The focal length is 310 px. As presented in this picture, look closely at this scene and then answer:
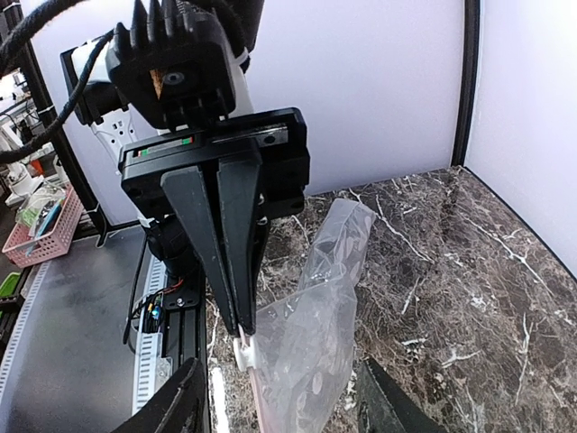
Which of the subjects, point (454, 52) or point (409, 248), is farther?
point (454, 52)

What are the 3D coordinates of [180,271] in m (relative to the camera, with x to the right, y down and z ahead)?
(-0.189, 0.104, 0.562)

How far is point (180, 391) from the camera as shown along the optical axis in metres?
0.07

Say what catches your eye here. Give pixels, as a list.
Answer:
- bag (325, 325)

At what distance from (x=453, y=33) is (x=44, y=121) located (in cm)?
98.9

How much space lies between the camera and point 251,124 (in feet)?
0.49

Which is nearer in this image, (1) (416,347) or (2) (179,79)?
(2) (179,79)

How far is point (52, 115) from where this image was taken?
1.741 ft

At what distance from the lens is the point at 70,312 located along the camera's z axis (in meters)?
0.53

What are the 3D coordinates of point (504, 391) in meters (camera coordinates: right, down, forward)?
(0.323, 0.250, 0.314)

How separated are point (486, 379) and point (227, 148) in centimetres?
46.4

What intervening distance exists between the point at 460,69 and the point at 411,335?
2.178 feet

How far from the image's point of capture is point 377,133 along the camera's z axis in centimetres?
72.4

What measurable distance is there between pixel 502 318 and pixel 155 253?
606 mm

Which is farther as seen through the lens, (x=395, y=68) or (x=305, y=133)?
(x=395, y=68)

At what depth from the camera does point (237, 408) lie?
1.231 feet

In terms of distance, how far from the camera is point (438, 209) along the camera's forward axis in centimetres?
63.5

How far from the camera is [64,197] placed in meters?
0.72
